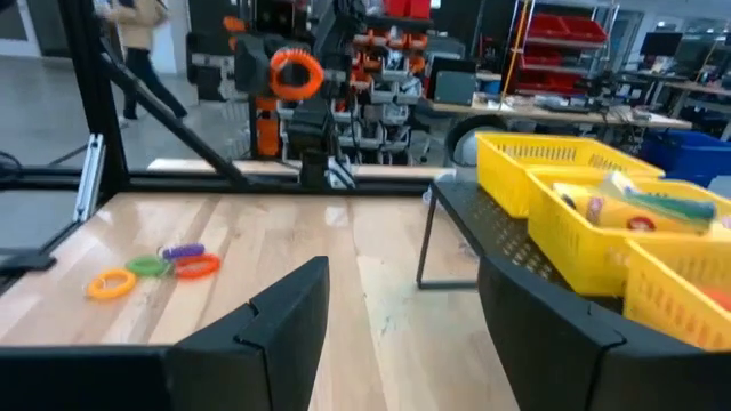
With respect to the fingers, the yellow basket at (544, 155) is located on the right.
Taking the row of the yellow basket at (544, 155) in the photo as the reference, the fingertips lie below it.
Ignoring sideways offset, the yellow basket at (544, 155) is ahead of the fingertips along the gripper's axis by 33 cm.
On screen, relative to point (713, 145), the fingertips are lower.
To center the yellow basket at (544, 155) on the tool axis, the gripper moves 20 cm right and 4 cm down.
